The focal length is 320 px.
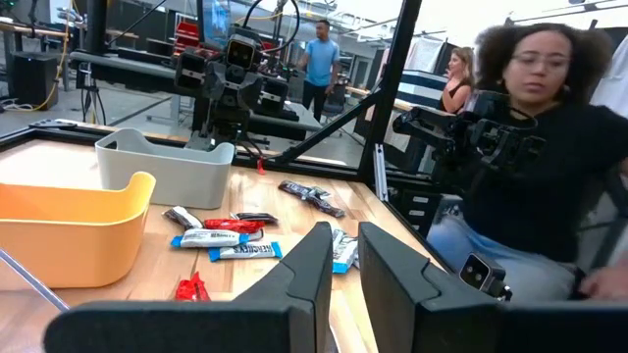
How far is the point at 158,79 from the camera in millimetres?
1010

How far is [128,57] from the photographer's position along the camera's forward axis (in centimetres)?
102.0

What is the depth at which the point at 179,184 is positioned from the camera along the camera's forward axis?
1.552 ft

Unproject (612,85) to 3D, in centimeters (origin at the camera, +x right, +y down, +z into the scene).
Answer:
(162.5, -51.3, 172.8)

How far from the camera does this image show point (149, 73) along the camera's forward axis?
99.6cm

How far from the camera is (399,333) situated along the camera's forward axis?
0.068 metres

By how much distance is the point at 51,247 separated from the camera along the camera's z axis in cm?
27.3

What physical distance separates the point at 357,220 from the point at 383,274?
18.85 inches

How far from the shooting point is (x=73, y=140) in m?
0.621

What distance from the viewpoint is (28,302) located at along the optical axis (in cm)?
26.5

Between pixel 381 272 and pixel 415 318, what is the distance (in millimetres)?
20

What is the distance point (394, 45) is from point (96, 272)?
685 mm

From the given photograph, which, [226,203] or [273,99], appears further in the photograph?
[273,99]

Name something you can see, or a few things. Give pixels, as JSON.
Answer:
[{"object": "person", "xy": [549, 147]}]

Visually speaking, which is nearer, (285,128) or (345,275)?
(345,275)

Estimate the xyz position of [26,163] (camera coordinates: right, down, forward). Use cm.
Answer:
(-45.4, -2.5, 49.2)

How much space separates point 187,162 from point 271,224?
0.500 ft

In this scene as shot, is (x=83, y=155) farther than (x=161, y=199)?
Yes
